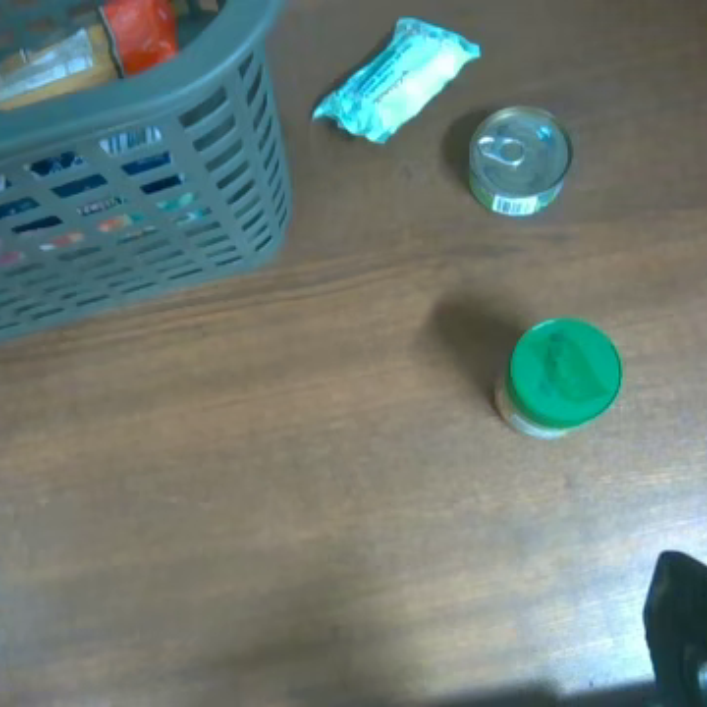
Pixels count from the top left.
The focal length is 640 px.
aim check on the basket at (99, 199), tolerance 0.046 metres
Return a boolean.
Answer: False
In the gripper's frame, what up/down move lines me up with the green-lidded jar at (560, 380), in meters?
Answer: 0.103 metres down
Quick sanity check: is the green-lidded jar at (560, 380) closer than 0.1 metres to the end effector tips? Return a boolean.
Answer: False
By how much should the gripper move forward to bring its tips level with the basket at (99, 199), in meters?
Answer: 0.245 metres
